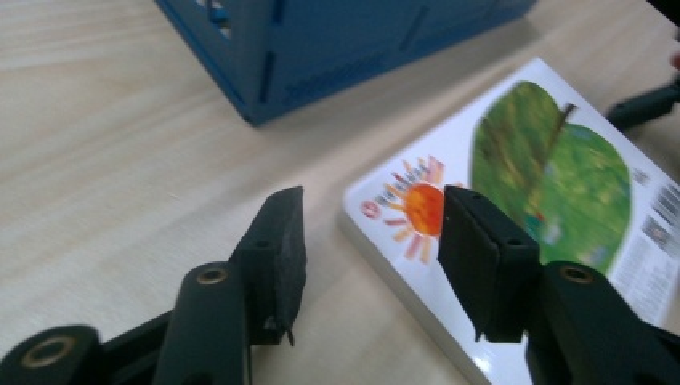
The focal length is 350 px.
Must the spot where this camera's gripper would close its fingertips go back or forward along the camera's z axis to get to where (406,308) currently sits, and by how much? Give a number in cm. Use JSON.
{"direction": "forward", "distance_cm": 1.8}

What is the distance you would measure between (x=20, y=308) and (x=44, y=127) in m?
0.062

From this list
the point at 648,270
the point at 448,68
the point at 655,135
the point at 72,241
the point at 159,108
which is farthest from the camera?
the point at 655,135

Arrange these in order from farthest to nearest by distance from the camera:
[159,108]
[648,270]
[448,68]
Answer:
[448,68], [648,270], [159,108]

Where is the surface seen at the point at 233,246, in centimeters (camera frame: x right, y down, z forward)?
(-3.8, 1.9, 12.3)

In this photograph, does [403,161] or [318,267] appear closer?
[318,267]

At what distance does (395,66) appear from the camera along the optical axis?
19.0cm

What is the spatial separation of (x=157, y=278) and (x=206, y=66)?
9.2 cm

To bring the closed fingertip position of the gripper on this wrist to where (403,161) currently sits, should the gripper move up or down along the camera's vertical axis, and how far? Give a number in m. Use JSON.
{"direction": "up", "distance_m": 0.021}

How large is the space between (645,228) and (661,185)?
1.58 inches

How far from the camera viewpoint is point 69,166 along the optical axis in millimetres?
118

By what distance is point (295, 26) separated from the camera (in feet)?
0.360

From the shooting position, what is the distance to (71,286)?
103 millimetres

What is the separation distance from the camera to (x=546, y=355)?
6.5cm

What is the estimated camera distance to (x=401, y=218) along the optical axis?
0.452 feet

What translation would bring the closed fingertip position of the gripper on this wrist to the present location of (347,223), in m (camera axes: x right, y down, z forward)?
(-0.007, 0.005, 0.022)

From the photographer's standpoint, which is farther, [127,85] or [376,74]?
[376,74]

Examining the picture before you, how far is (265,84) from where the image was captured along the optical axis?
0.126 metres

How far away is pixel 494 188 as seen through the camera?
0.514ft

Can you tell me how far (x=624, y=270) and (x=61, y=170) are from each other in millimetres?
230

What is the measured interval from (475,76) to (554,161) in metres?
0.073

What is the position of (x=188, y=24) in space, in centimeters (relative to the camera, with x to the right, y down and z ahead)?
(-6.6, -7.3, 15.0)

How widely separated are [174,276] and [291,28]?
8.8cm

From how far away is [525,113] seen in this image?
0.187m

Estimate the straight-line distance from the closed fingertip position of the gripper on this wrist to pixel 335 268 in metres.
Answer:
0.030

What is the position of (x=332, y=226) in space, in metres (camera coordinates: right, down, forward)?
(-0.003, 0.014, 0.138)

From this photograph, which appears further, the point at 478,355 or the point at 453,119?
the point at 453,119
